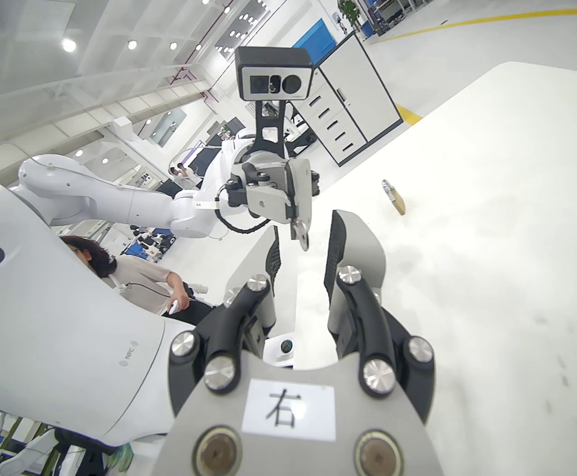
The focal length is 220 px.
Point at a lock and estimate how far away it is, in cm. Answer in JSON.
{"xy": [392, 196], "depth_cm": 35.5}
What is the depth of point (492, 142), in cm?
31.3
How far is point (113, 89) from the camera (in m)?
4.36
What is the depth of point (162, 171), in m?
4.94
